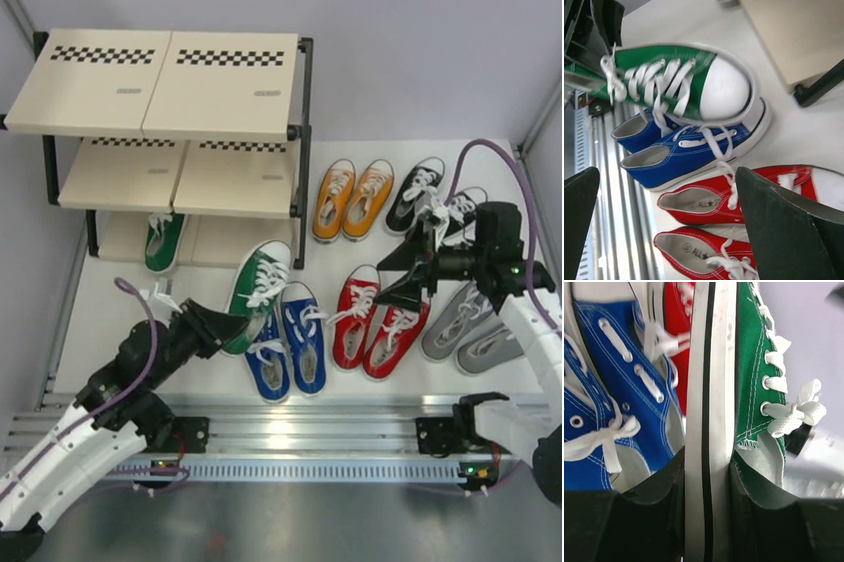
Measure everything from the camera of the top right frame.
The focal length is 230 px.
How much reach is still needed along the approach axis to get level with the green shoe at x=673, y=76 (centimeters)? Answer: About 13.2 centimeters along the axis.
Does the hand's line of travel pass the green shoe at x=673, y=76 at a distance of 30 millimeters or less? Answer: Yes
